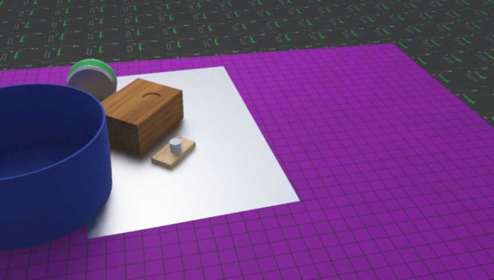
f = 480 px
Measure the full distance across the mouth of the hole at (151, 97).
3 centimetres.
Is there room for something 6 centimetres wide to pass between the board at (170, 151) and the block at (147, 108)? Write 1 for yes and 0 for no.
0
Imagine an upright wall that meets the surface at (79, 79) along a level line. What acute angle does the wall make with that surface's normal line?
90°.
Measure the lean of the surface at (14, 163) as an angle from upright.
90°.
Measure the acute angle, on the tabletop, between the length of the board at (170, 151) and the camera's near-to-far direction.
26°.
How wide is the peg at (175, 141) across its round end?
2 centimetres.
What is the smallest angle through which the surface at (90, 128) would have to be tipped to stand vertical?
2°.
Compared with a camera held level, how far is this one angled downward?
35°.
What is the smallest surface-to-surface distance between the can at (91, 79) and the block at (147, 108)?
3 centimetres.
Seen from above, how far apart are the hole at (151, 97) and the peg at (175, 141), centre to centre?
10 centimetres.
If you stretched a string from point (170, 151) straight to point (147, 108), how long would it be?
8 centimetres.
